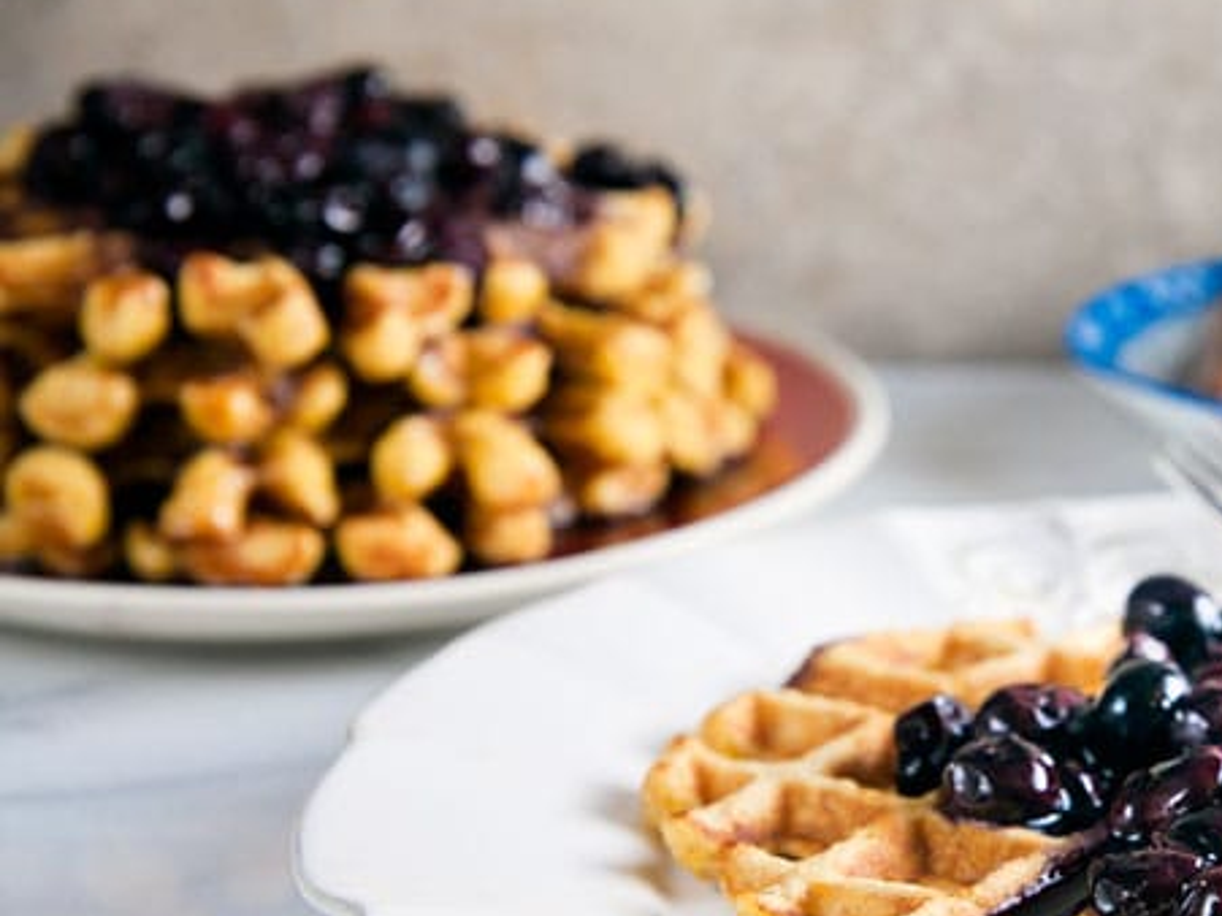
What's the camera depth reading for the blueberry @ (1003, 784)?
55.7 cm
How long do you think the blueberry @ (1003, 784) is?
1.8 cm
